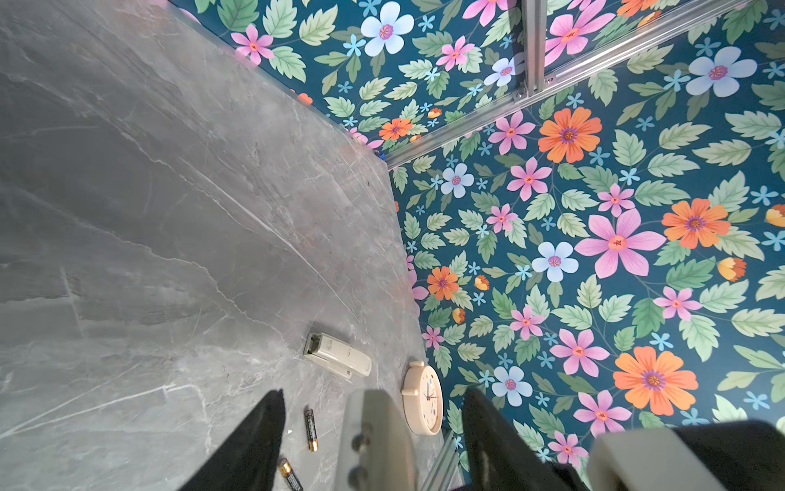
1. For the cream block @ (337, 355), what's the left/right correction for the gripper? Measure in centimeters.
Looks like 4.9cm left.
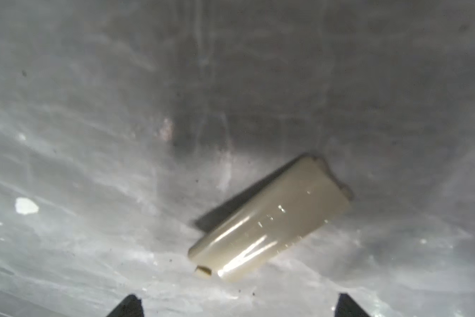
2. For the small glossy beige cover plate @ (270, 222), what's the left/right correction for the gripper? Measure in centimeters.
Looks like 1.3cm right.
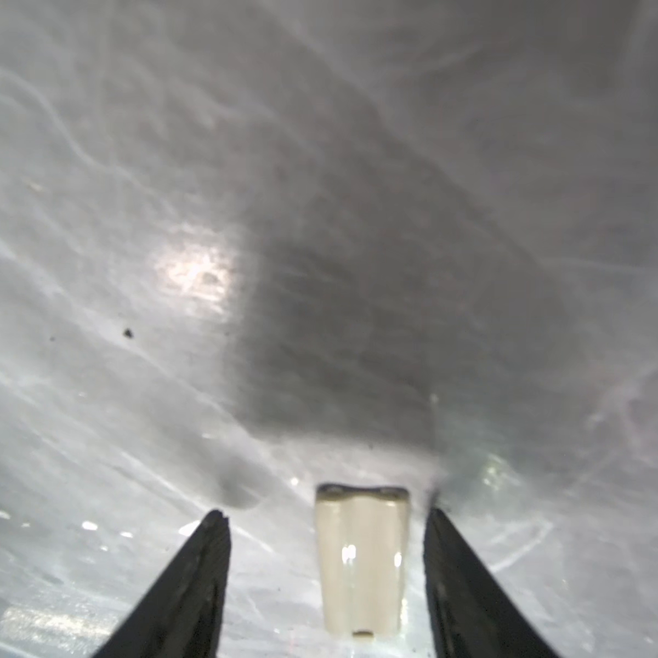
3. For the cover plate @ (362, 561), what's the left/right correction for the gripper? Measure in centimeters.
Looks like 1.1cm right.
